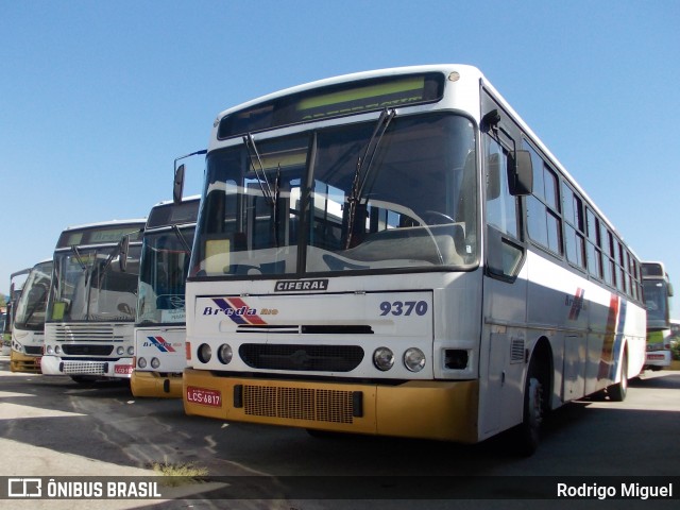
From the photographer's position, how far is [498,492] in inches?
220

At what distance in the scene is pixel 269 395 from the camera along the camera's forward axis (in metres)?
5.73

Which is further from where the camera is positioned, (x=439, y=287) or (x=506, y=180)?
(x=506, y=180)

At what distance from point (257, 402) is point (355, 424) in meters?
0.94

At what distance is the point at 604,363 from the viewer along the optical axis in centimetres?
1056

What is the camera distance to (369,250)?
5.56 meters

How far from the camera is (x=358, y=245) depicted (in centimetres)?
561

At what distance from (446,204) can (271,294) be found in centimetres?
164

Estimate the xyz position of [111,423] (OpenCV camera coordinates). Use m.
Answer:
(-3.08, 2.27, 9.44)

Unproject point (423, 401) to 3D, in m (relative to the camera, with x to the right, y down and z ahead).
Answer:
(0.61, 1.06, 5.09)

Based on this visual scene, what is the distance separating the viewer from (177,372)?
380 inches

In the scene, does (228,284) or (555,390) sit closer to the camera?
(228,284)

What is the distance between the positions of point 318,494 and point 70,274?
32.6 feet

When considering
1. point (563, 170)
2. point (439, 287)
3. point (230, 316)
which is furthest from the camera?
point (563, 170)

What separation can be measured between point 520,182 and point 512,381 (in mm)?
1726

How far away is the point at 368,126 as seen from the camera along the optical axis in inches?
230

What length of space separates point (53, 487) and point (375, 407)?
2700 millimetres

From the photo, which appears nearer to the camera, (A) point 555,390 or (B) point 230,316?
(B) point 230,316

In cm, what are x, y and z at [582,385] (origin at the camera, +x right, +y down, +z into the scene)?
(310, 166, 896)

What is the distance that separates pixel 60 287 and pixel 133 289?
1.87 metres

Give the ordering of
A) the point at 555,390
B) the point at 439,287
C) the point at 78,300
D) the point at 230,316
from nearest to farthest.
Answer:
1. the point at 439,287
2. the point at 230,316
3. the point at 555,390
4. the point at 78,300

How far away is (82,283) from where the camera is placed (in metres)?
13.5

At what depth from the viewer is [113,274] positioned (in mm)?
13297
